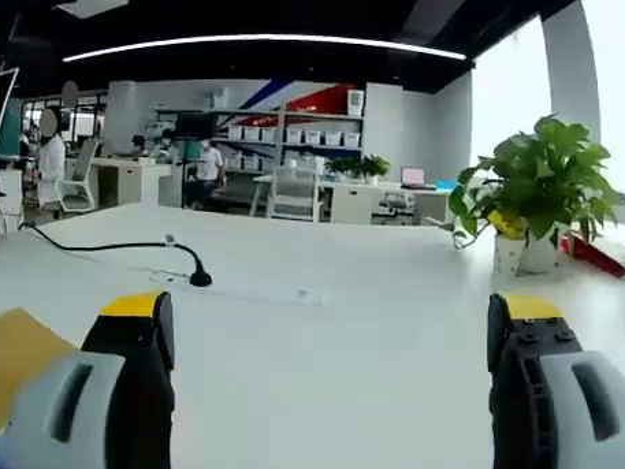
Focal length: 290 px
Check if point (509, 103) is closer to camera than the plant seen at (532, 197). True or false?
False.
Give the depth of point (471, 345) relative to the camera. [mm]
313
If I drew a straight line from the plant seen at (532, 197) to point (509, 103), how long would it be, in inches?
121.5
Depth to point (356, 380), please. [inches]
10.6
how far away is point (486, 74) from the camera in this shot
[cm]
294.4
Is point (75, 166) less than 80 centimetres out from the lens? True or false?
False.
